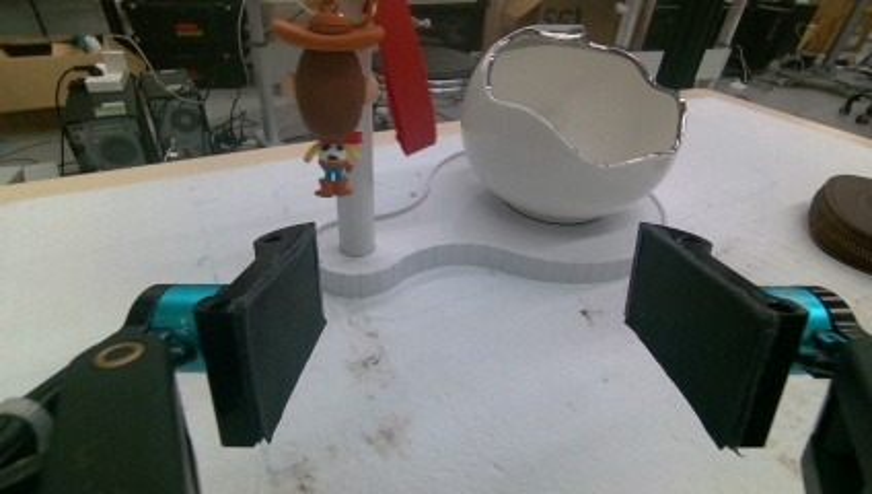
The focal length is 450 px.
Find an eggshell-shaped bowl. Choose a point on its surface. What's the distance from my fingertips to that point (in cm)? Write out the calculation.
Where the fingertips would meet: pixel (476, 272), depth ~ 11.2 cm
Eggshell-shaped bowl: pixel (572, 124), depth ~ 33.3 cm
Forward = object depth - fingertip depth = 33.3 - 11.2 = 22.1 cm
Right of the fingertips ~ 9.3 cm
Down from the fingertips ~ -9.8 cm
Total distance = sqrt(forward**2 + right**2 + down**2) = sqrt(22.1**2 + 9.3**2 + (-9.8)**2) = 25.9 cm
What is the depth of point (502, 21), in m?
2.498
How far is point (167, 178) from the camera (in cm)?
33.2
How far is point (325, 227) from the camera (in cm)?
26.6
